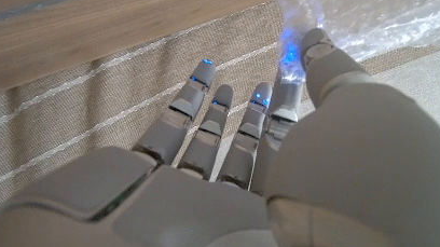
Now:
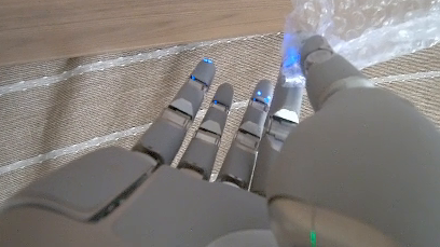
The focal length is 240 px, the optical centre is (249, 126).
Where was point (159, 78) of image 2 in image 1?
[155, 63]
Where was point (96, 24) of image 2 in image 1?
[118, 31]
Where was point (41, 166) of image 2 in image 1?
[89, 138]
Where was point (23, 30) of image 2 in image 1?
[77, 44]
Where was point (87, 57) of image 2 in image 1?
[106, 57]
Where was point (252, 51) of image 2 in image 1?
[216, 31]
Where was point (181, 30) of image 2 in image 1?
[167, 26]
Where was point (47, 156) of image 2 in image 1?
[93, 130]
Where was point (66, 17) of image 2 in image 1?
[103, 30]
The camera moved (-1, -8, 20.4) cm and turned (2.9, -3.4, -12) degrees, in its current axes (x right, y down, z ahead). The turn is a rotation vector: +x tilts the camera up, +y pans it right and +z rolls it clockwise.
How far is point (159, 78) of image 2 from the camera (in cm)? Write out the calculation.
Match in image 1: (155, 63)
Lens distortion: small, but non-square pixels can throw off triangulation
Depth ≈ 40.3 cm
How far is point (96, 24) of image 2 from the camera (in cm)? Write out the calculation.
Match in image 1: (118, 31)
Lens distortion: small, but non-square pixels can throw off triangulation
Depth ≈ 27.2 cm
